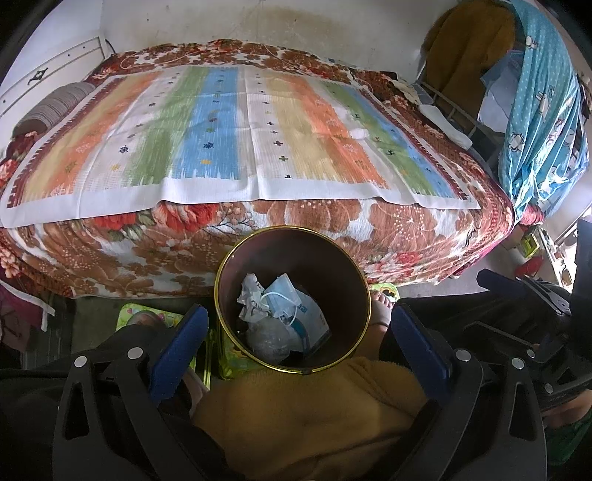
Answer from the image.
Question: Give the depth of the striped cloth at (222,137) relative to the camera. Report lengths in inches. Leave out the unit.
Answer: 16.5

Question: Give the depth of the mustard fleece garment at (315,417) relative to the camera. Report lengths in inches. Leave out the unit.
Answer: 10.6

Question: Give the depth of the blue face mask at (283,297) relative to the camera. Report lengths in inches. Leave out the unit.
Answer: 18.1

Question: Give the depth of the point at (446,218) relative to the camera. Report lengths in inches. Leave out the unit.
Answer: 20.2

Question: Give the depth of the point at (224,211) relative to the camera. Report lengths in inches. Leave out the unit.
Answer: 13.6

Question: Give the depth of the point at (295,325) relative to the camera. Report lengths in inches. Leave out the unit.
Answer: 18.8

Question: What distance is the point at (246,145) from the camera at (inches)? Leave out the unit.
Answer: 16.2

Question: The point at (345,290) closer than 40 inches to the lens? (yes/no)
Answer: Yes

